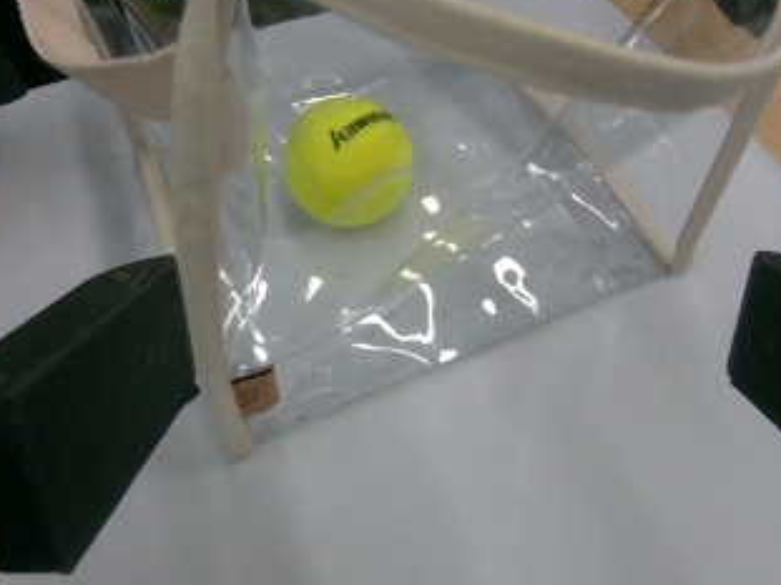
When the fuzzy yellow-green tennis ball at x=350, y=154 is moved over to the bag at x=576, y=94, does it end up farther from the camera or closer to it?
closer
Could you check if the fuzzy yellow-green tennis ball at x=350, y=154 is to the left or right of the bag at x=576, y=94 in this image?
left
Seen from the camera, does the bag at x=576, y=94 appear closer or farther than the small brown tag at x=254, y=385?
closer
